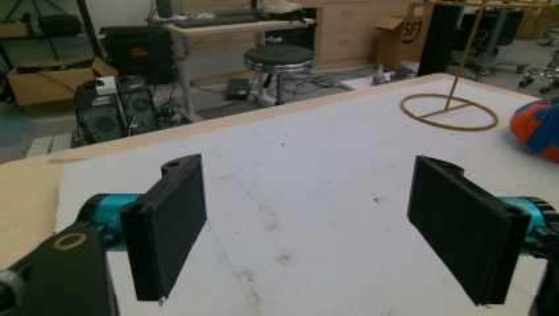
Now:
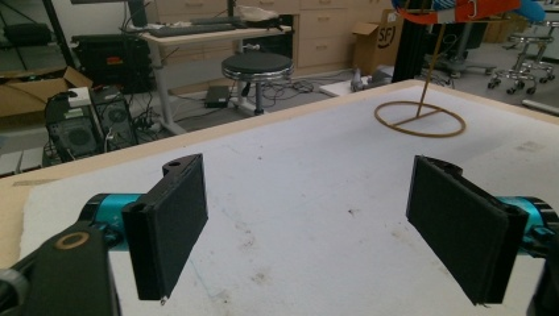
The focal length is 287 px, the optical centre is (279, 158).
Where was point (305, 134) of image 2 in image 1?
[329, 124]
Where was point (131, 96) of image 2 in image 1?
[154, 87]
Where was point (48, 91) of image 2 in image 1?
[77, 80]
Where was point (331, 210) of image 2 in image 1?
[356, 197]
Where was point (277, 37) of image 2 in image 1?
[299, 30]
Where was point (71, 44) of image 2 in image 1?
[99, 35]
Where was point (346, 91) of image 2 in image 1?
[367, 86]
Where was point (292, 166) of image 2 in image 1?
[316, 154]
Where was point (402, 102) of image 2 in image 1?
[430, 94]
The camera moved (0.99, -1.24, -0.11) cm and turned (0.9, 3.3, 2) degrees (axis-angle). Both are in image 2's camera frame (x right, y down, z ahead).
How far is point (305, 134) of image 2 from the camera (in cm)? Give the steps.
Same point in image 1: (329, 124)
Lens distortion: small
Corrected for the turn = (329, 124) rotated by (-0.9, -3.3, -2) degrees = (311, 127)
Shift in y = 127 − 134 = -7 px, too small to triangulate
Estimated depth ≈ 48.3 cm
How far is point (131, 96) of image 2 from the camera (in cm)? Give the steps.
Same point in image 1: (154, 87)
Lens distortion: small
Corrected for the turn = (154, 87) rotated by (-0.9, -3.3, -2) degrees = (132, 95)
Shift in x = 132 − 131 = 1 px, too small to triangulate
Estimated depth ≈ 247.8 cm
